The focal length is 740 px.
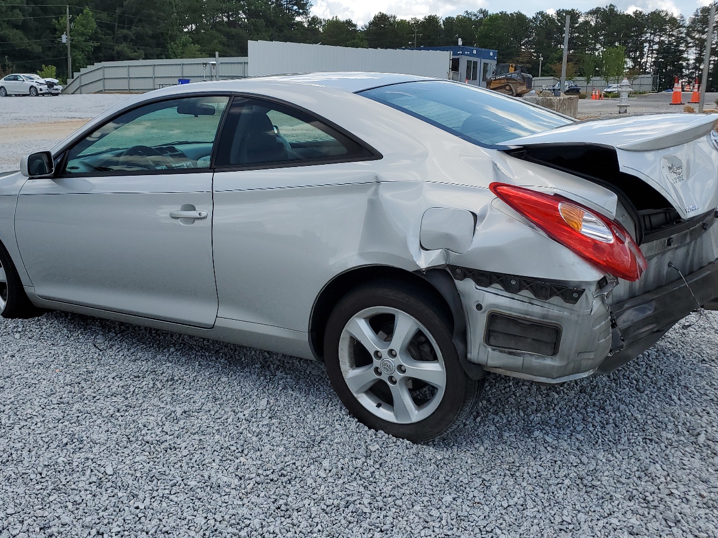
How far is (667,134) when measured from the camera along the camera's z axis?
293 centimetres

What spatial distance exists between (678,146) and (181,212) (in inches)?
86.6

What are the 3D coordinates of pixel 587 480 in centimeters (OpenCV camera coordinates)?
(88, 82, 293)

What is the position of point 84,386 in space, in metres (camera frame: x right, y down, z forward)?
(-1.41, 0.60, 3.77)

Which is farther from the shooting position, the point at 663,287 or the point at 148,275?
the point at 148,275

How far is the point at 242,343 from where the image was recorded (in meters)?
3.62

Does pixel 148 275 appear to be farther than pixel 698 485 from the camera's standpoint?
Yes

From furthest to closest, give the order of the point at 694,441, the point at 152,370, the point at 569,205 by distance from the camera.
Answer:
1. the point at 152,370
2. the point at 694,441
3. the point at 569,205

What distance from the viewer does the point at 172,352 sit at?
167 inches

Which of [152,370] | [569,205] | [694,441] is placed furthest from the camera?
[152,370]

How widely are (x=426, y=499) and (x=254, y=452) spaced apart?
0.77 m

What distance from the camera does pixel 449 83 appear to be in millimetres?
4112

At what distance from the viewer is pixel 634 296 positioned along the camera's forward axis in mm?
3026

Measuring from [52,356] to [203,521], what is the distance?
1958 millimetres

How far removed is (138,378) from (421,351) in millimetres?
1643

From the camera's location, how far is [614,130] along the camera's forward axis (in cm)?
300

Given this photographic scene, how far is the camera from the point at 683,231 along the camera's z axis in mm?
3266

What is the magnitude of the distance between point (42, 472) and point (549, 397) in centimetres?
231

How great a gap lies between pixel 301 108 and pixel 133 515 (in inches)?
72.7

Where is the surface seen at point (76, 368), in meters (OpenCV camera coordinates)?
(-1.54, 0.55, 3.99)

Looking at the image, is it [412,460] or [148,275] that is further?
[148,275]

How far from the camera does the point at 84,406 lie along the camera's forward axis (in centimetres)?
354

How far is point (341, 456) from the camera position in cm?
309
